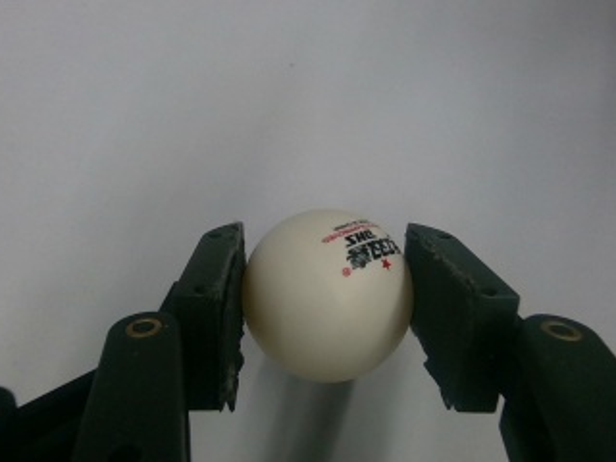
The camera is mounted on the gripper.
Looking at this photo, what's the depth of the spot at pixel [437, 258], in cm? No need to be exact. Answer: 8 cm
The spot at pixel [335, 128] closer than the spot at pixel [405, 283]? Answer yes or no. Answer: no
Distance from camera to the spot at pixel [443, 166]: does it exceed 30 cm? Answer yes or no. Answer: no
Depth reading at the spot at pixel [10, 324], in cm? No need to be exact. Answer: 13 cm
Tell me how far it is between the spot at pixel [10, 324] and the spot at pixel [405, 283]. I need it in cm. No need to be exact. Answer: 13 cm
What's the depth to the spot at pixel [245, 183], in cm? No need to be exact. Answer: 15 cm
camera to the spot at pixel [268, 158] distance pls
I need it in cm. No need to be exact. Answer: 16 cm
